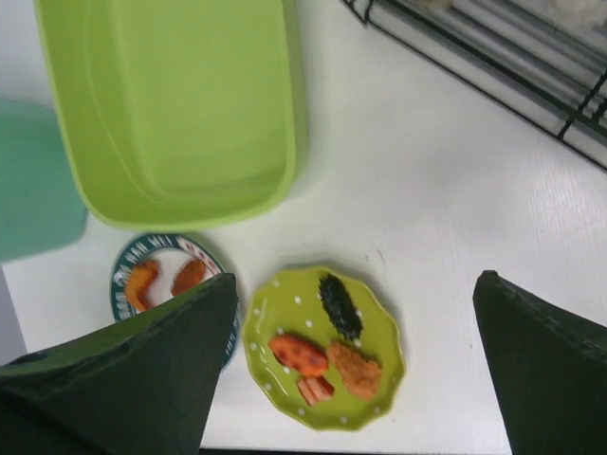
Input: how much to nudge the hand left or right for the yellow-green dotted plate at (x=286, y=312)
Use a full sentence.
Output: The TCP must translate sideways to align with the yellow-green dotted plate, by 8.3 cm left.
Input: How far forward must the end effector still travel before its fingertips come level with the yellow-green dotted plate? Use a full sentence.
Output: Measured along the approach axis, the fingertips are short of the yellow-green dotted plate by 14.8 cm.
